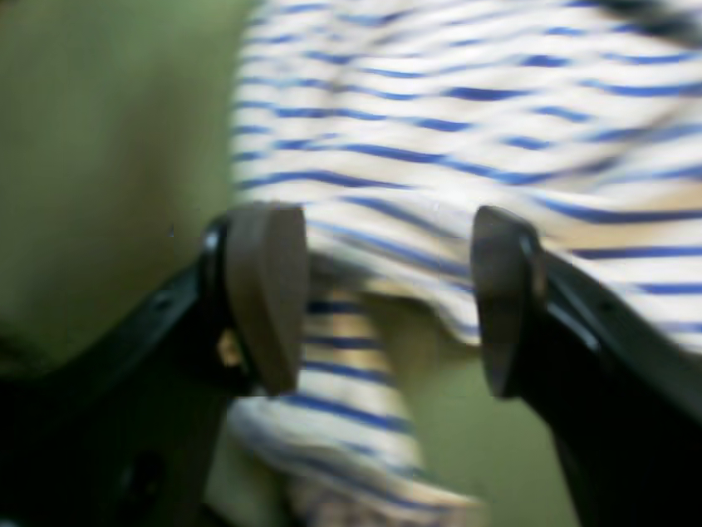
Pixel (134, 17) appears at a camera distance of 36.7 centimetres.
The camera sees pixel (82, 159) at a depth of 33.1 centimetres.
The photo places pixel (100, 238) at a depth of 29.9 centimetres.
The depth of pixel (476, 388) is 19.0 centimetres.
Depth-wise, pixel (81, 211) exceeds pixel (327, 125) by 4.6 centimetres.
